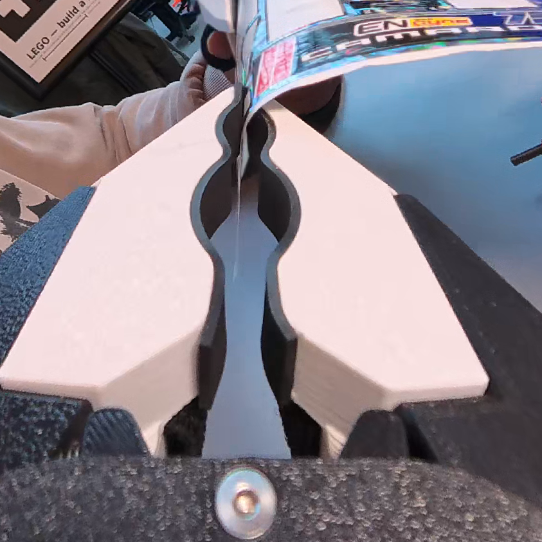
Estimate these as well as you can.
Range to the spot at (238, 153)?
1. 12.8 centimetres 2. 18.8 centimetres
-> 1
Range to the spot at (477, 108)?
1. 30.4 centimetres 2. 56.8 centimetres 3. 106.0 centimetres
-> 1
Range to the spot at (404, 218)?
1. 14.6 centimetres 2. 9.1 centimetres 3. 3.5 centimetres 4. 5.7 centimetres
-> 2
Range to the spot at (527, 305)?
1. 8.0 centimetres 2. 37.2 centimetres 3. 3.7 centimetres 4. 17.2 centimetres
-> 1
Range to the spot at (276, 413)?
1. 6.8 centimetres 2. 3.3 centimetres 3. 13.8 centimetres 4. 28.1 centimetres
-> 4
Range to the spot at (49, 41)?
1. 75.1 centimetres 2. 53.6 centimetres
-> 1
